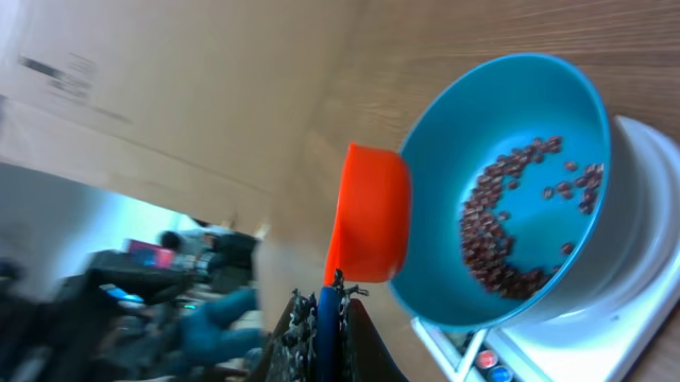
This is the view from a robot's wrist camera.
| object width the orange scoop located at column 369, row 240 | 1 inch |
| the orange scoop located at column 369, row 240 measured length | 2 inches |
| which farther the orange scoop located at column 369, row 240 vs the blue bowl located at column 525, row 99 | the blue bowl |
